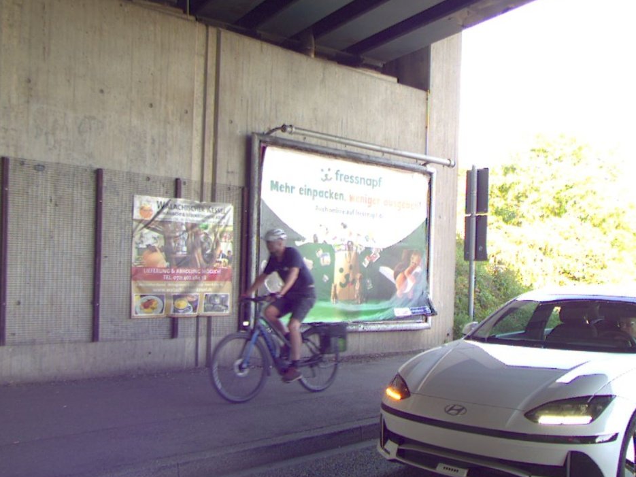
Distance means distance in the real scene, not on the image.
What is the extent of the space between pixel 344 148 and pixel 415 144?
5.99 ft

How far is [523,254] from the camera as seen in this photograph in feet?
161

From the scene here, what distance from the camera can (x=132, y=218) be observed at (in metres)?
8.39

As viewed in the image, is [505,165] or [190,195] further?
[505,165]

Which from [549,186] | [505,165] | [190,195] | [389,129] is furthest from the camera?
[505,165]

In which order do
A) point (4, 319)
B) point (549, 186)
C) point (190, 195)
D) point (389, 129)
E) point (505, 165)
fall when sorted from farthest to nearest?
point (505, 165) → point (549, 186) → point (389, 129) → point (190, 195) → point (4, 319)

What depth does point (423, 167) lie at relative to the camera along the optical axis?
460 inches

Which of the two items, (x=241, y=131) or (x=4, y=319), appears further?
(x=241, y=131)

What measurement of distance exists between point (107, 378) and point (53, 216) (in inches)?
75.3

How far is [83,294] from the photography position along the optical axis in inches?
314

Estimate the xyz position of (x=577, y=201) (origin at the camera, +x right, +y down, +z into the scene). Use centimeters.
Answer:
(2167, -293, 5652)

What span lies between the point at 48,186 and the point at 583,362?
5.98 meters

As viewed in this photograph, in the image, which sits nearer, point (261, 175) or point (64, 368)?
point (64, 368)

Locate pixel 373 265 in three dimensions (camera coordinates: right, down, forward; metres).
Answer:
(0.89, 0.42, 10.93)

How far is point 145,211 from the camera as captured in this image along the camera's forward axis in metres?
8.50

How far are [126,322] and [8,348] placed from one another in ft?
4.58

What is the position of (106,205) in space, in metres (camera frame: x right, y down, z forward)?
(-2.55, -0.38, 8.19)

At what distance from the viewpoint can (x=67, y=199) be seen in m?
7.87

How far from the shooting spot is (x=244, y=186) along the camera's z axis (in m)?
9.48

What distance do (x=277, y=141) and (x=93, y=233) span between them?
295 cm

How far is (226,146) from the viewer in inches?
366

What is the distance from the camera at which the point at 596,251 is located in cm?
4907

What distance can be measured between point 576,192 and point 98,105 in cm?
5356
